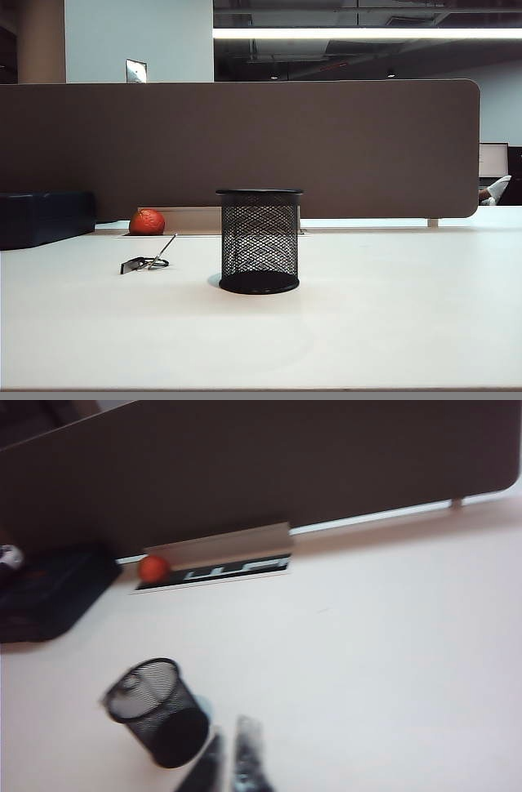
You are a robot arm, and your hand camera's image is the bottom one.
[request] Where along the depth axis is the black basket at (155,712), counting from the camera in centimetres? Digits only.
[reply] 39.8
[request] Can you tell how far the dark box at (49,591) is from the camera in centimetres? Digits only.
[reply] 77.4
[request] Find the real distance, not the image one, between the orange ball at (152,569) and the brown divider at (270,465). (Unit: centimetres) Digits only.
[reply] 34.6
